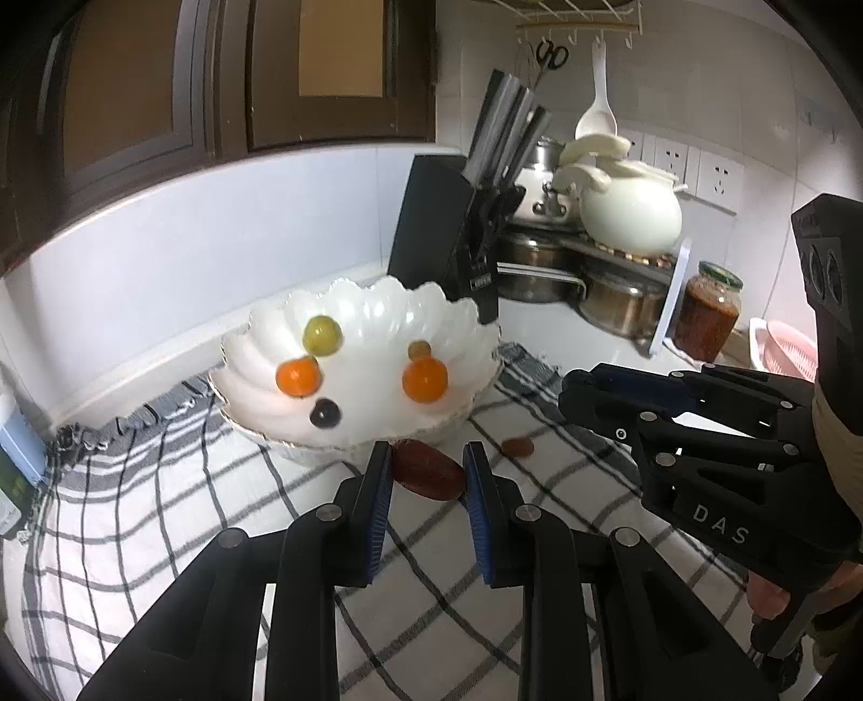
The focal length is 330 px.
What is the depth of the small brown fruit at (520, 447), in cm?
29.2
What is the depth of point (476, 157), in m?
0.291
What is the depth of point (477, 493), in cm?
9.0
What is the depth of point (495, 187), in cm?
31.3
